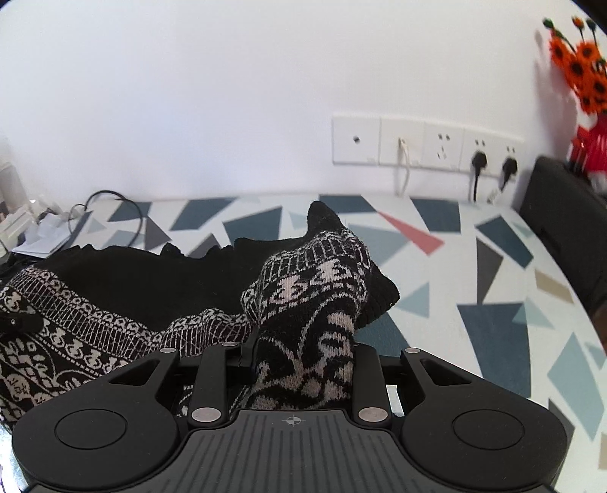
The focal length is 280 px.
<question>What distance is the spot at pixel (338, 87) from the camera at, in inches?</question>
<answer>approx. 16.8 inches</answer>
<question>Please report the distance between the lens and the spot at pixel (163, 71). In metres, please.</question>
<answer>approx. 0.418 metres</answer>
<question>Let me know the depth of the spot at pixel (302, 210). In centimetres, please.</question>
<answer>approx. 50.9 centimetres</answer>
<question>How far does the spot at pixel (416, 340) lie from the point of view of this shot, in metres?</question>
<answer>approx. 0.290 metres</answer>
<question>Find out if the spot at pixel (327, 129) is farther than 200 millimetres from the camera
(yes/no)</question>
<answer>yes</answer>
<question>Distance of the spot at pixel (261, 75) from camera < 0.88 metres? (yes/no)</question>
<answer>yes</answer>
